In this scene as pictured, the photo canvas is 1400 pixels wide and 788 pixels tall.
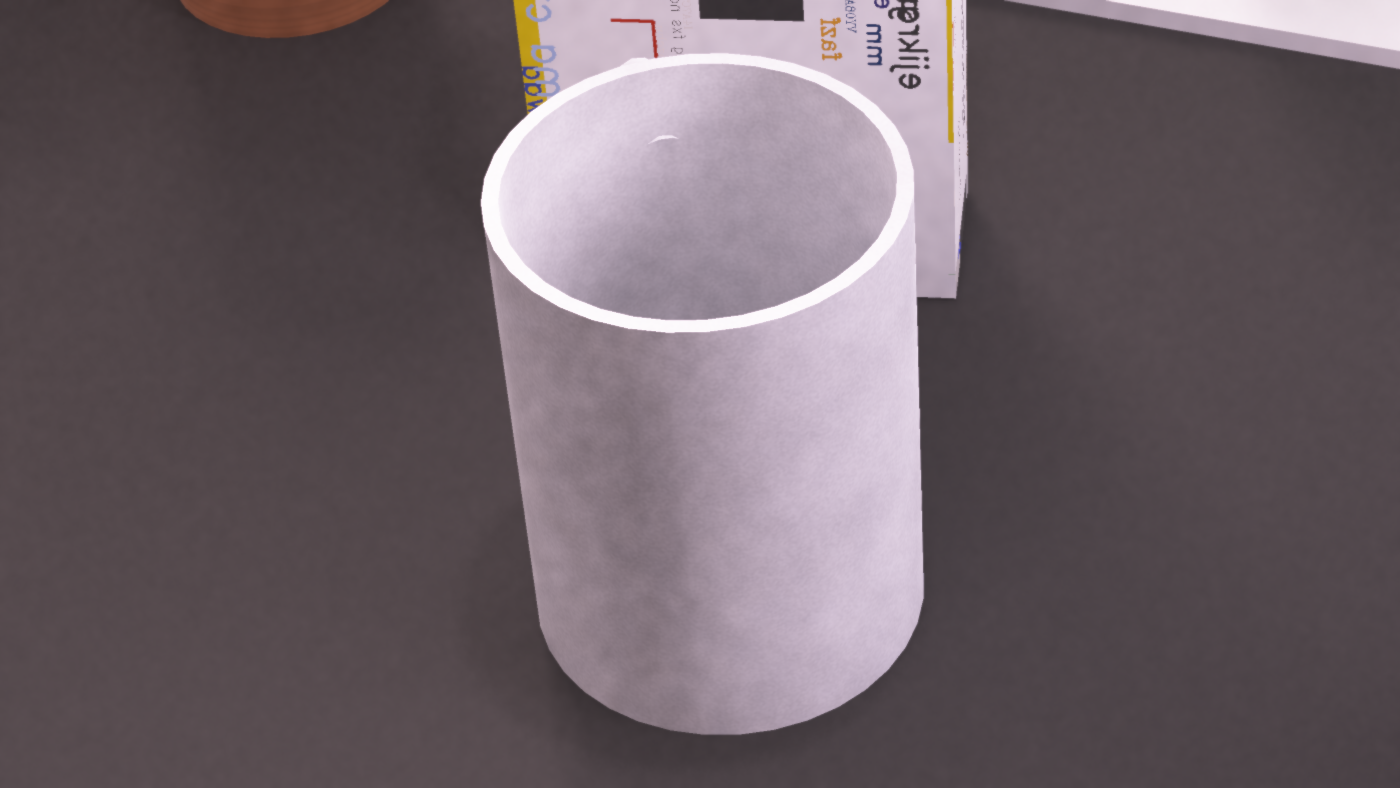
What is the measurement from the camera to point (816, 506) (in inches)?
24.06

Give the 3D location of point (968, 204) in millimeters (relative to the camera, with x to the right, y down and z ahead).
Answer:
(61, -43, 757)

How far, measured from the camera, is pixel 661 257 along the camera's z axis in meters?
0.661

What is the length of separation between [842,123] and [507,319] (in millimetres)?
75

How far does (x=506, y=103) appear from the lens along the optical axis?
2.608 ft

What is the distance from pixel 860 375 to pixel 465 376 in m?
0.151

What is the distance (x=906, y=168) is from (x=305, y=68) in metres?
0.248

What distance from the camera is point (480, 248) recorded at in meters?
0.757

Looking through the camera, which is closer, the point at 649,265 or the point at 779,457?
the point at 779,457

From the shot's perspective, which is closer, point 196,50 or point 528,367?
point 528,367

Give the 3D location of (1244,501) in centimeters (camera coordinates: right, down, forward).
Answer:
(11.1, 2.2, 68.4)

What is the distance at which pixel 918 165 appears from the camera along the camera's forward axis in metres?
0.709

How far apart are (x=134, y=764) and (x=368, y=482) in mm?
85

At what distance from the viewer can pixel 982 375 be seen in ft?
2.350

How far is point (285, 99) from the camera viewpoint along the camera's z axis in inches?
31.55

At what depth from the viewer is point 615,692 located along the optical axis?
0.649 metres

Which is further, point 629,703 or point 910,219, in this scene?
point 629,703
